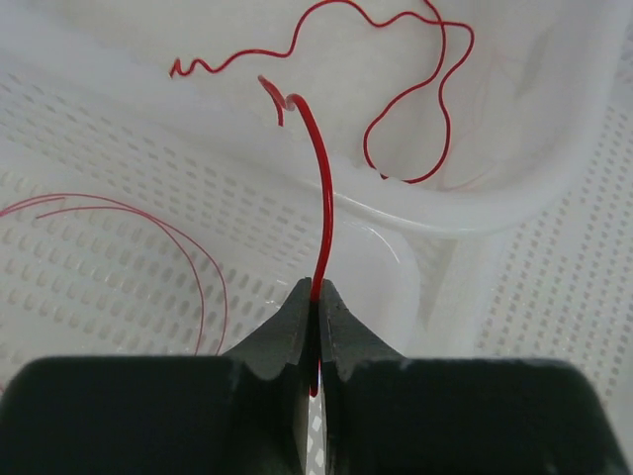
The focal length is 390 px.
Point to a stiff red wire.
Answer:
(324,198)

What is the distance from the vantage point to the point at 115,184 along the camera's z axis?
246 mm

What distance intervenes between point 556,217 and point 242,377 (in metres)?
0.36

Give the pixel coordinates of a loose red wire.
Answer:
(444, 110)

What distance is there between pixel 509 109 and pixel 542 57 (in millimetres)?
31

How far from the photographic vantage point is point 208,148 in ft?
0.45

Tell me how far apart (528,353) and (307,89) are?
0.885 ft

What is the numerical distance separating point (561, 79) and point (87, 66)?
0.21 metres

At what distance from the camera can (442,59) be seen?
1.023 ft

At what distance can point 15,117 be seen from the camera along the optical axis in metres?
0.21

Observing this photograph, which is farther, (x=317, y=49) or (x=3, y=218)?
(x=317, y=49)

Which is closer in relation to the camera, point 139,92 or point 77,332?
point 139,92

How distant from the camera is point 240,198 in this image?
0.659 feet

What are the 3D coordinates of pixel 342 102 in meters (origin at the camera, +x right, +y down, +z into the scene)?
(0.018, -0.108, 0.296)

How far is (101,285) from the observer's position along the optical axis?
0.25 meters

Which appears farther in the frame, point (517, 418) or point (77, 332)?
point (77, 332)

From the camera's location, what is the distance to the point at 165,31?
27.6 cm

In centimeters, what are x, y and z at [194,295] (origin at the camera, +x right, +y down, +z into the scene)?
(-8.2, 3.4, 25.7)

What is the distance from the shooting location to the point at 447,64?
0.32m
